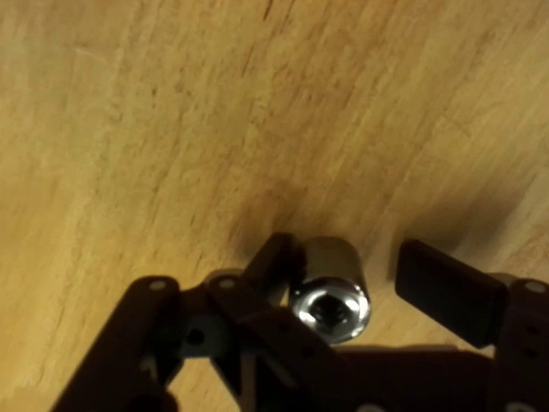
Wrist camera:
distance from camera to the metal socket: 13.0 centimeters
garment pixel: can't see any garment
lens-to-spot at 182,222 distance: 15.7 centimeters
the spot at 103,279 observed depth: 17.0 centimeters
